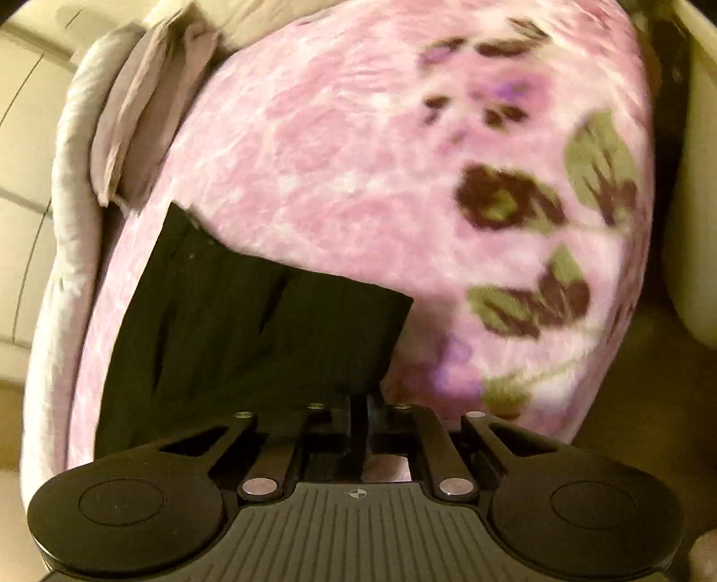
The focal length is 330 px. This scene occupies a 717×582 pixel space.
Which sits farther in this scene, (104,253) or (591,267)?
(104,253)

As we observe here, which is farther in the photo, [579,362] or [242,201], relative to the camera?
[242,201]

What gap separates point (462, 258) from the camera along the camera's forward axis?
0.524 feet

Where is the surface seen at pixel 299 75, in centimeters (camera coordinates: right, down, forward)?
(-5.8, -28.4, 32.5)

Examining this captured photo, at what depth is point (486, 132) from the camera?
163 mm

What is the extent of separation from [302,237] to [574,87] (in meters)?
0.218

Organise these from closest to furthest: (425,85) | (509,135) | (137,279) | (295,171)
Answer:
(509,135) < (425,85) < (295,171) < (137,279)

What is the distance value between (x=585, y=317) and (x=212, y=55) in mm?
833

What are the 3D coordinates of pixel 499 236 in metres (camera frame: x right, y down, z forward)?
(0.076, -0.036, 0.149)

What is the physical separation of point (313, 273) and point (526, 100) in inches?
6.84

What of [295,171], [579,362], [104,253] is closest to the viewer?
[579,362]

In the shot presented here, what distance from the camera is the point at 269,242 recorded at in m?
0.263

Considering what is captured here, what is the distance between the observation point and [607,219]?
0.383 feet

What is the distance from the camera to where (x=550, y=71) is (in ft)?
0.453

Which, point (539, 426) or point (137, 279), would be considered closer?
point (539, 426)

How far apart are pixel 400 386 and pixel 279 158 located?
0.801 ft

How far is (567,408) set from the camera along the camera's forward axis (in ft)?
0.381

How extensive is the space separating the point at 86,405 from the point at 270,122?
684 mm

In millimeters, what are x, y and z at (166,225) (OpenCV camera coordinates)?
(-245, -112, 386)

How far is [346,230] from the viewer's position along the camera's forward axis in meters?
0.213

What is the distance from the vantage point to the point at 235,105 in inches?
16.59

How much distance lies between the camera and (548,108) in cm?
13.9

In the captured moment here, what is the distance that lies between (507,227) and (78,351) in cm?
90.5
